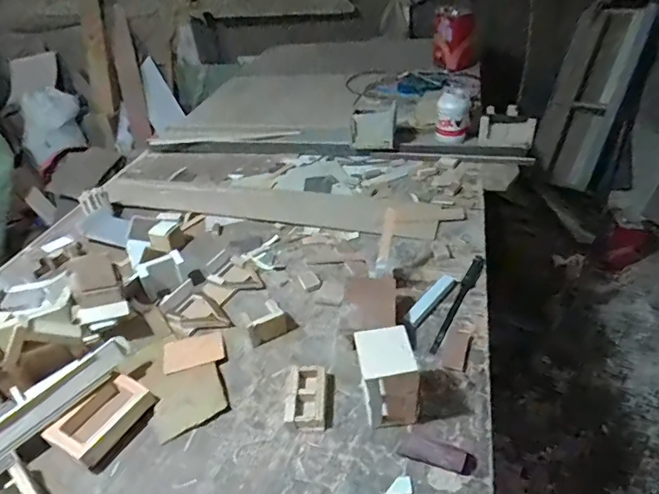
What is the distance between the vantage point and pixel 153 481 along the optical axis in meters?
0.76

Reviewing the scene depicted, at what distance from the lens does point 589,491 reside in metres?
1.46

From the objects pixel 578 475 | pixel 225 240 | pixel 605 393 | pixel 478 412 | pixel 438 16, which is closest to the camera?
pixel 478 412

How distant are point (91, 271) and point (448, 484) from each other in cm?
74.7

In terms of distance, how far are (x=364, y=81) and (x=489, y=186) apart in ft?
3.48

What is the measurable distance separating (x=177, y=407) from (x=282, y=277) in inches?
15.26

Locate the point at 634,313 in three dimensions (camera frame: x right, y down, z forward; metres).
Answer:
(1.282, 0.282, 2.031)

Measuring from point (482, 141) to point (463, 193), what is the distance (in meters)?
0.31

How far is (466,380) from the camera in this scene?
856 millimetres

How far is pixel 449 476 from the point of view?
723 mm

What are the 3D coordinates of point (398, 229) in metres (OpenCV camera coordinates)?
(0.178, -0.044, 1.251)

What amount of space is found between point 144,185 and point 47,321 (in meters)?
0.71

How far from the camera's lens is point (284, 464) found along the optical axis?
76.3 cm

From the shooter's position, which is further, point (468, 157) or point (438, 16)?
point (438, 16)

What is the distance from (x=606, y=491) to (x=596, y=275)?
864 millimetres

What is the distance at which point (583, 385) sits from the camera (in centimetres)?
177.4

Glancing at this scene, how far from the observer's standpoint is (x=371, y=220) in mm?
1296

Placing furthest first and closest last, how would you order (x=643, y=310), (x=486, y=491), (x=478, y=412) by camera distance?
(x=643, y=310), (x=478, y=412), (x=486, y=491)

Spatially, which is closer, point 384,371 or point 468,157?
point 384,371

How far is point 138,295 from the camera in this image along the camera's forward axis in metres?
1.10

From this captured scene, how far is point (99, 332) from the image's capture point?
3.229 feet

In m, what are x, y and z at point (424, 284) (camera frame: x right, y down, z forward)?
(0.210, 0.083, 1.063)

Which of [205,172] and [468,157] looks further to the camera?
[205,172]
